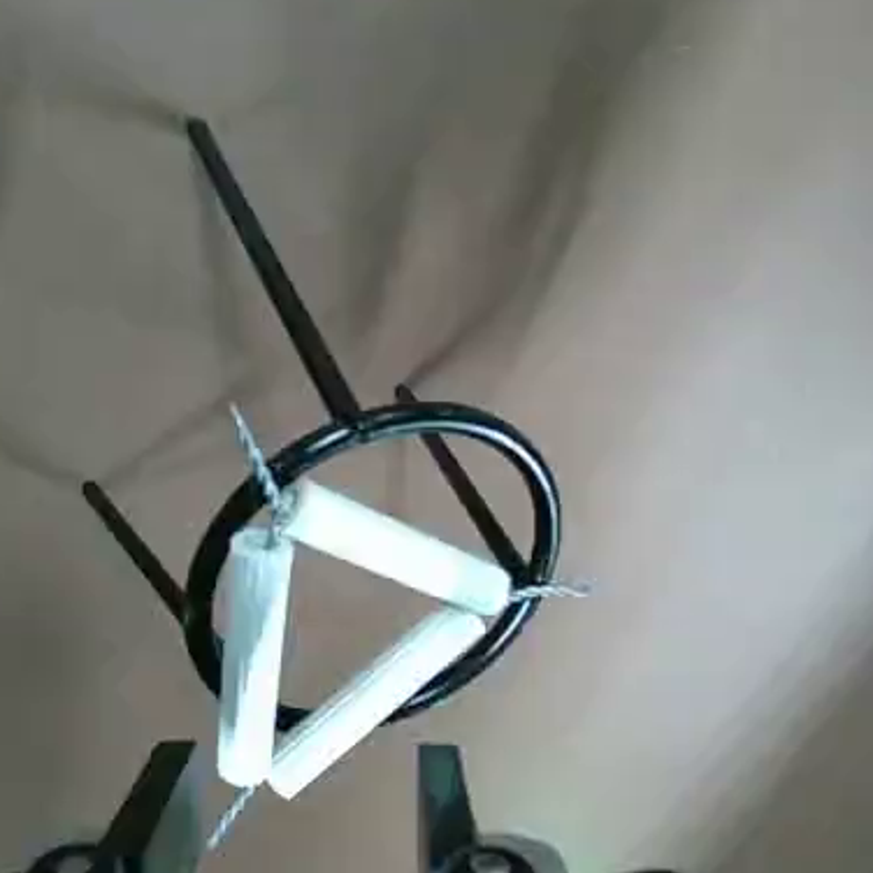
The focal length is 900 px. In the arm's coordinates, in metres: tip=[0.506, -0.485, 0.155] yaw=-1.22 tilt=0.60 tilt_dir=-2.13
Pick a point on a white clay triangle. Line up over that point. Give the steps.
White clay triangle: pixel (391, 704)
Going straight down, the gripper lands at: (279, 717)
Offset right in the picture ≈ 0.025 m
Offset up in the picture ≈ -0.010 m
Picture right, in the arm's axes = (cos(yaw), sin(yaw)) = (cos(-1.22), sin(-1.22)) = (0.344, -0.939)
Picture up, in the arm's axes = (-sin(yaw), cos(yaw)) = (0.939, 0.344)
Move = offset right * picture right + offset up * picture up = 0.025 * (0.344, -0.939) + (-0.010) * (0.939, 0.344) = (-0.001, -0.027) m
New position = tip + move = (0.506, -0.485) + (-0.001, -0.027) = (0.505, -0.512) m
Distance to move = sqrt((-0.001)^2 + (-0.027)^2) = 0.027 m
Already lined up (within 0.02 m)? 0.027 >= 0.02, so no
